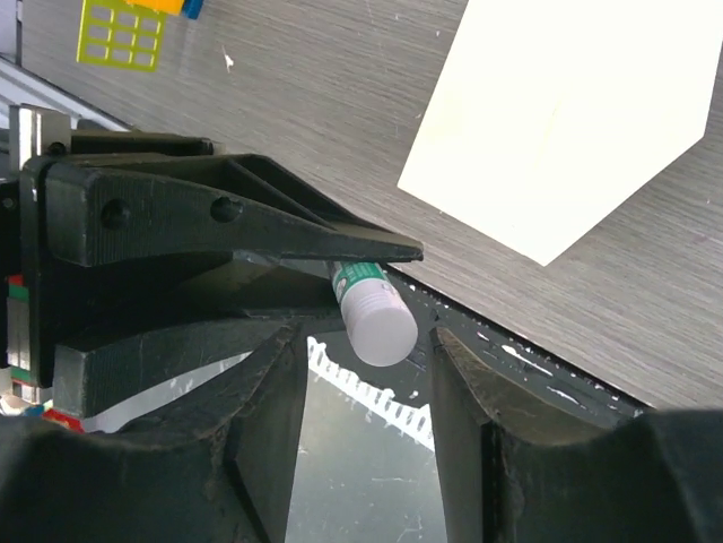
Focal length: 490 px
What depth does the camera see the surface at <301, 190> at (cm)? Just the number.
20.1
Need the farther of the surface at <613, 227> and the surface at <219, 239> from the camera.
surface at <613, 227>
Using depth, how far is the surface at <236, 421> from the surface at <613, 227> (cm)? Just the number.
30.1
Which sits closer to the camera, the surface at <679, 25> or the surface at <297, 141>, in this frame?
surface at <679, 25>
